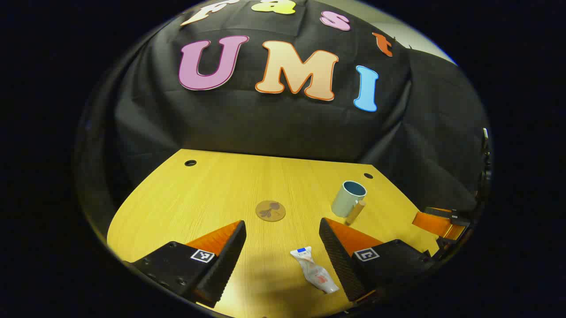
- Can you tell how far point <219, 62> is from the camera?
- 15.7 inches
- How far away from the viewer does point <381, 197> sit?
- 18.1 inches
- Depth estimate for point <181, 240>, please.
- 8.2 inches
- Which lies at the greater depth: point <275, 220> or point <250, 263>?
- point <275, 220>
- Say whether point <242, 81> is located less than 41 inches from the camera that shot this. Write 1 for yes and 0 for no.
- 1
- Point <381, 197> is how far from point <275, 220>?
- 17.3 inches
